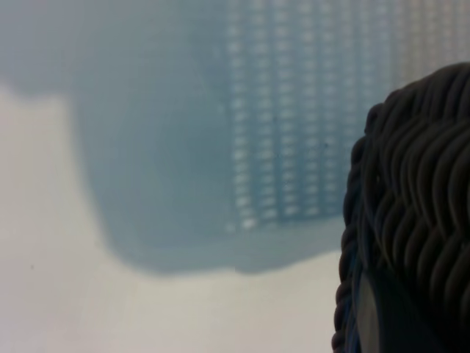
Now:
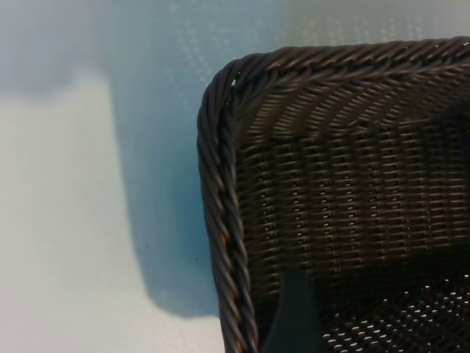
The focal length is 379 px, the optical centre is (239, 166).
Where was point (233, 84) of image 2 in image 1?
moved
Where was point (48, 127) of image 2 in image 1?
out of view
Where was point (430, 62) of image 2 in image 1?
out of view
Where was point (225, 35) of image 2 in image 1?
out of view
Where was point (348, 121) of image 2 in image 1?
out of view
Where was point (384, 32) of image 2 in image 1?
out of view
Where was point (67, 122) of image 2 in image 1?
out of view
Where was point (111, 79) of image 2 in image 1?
out of view
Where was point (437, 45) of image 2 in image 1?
out of view
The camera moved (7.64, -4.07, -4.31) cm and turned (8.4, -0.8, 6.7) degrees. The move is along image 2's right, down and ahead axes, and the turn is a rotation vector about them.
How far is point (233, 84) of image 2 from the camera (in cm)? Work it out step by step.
In image 1: it moved, so can't triangulate
Depth by eye: about 16.1 cm
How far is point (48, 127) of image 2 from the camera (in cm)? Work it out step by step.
In image 1: out of view, so can't triangulate
Depth by eye: about 19.9 cm
